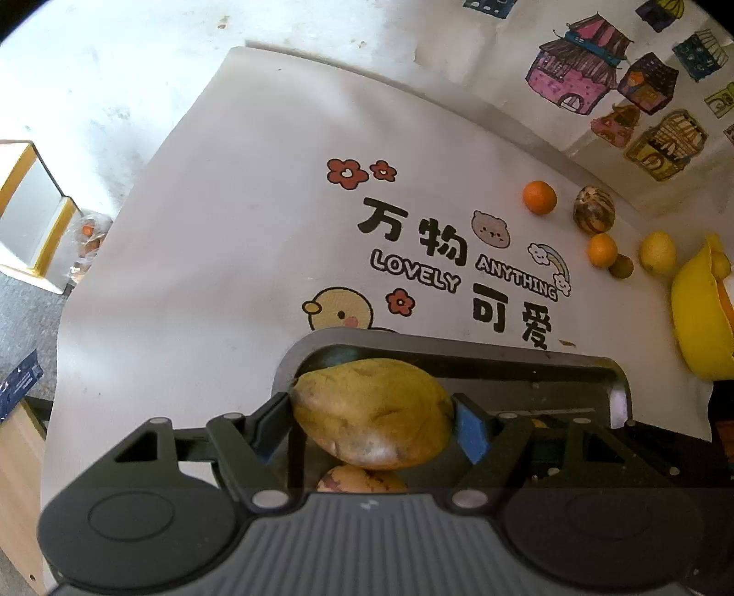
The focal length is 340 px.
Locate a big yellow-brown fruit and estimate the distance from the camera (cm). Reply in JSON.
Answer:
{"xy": [372, 413], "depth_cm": 13.2}

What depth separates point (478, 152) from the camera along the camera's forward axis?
0.289m

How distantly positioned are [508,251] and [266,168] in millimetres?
202

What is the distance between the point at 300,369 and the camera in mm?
174

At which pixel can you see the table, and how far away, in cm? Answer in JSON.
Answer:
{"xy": [220, 257], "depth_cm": 19.2}

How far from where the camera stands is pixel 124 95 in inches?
12.08

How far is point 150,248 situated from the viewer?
179mm

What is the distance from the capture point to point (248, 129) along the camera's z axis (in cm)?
22.5

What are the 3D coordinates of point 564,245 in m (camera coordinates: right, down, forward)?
(0.191, -0.072, 0.290)

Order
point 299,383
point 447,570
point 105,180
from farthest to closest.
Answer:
point 105,180 > point 299,383 > point 447,570

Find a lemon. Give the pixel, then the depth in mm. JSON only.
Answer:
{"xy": [657, 252], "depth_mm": 308}

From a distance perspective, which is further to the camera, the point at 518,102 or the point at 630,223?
the point at 630,223

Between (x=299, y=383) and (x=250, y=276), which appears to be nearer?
(x=299, y=383)

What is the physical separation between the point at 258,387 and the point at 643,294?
428mm

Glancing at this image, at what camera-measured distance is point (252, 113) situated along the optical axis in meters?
0.231

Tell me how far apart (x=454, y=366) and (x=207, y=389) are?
14.7cm

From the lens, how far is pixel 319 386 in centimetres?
14.1

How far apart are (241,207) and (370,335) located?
121mm

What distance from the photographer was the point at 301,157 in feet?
0.757

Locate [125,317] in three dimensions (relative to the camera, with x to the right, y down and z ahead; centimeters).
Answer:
(-14.4, -0.1, 16.2)
